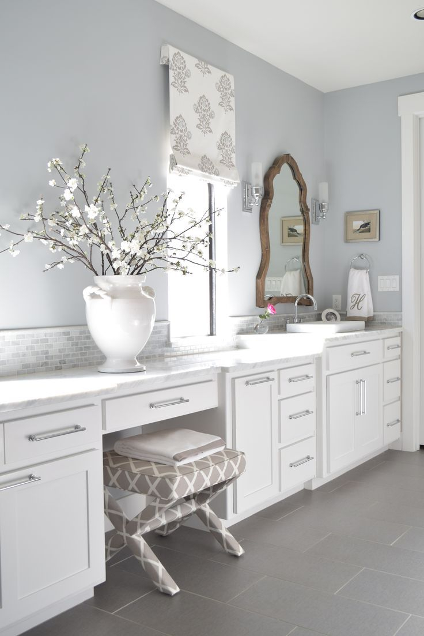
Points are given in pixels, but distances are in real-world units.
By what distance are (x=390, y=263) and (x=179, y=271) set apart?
199 cm

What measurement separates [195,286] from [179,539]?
4.76 feet

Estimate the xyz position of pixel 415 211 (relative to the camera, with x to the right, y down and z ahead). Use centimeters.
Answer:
(143, -75, 438)

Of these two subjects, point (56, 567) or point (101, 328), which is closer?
point (56, 567)

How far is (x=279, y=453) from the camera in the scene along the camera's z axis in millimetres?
3086

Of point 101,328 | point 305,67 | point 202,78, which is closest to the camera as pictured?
point 101,328

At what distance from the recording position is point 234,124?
3.65 metres

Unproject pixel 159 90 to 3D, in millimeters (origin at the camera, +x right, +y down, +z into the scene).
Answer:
(-271, -1167, 3195)

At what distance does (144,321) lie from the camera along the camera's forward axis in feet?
8.37

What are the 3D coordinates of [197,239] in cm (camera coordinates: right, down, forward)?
(-6, -35, 276)

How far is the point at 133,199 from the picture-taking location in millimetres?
2822

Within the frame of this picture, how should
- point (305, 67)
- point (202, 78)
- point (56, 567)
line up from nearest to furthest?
point (56, 567) < point (202, 78) < point (305, 67)

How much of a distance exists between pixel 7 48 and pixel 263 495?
2.23 m

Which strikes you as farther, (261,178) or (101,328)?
(261,178)

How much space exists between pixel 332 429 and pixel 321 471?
0.78ft

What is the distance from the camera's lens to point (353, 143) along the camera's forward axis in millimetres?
4648

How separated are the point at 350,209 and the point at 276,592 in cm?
313

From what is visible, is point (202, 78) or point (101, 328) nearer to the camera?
point (101, 328)

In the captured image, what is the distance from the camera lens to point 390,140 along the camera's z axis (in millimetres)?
4465

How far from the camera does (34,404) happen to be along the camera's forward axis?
6.21 ft

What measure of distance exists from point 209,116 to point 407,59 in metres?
1.55

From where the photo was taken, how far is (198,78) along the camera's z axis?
11.1 ft

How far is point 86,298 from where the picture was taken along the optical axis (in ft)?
8.33
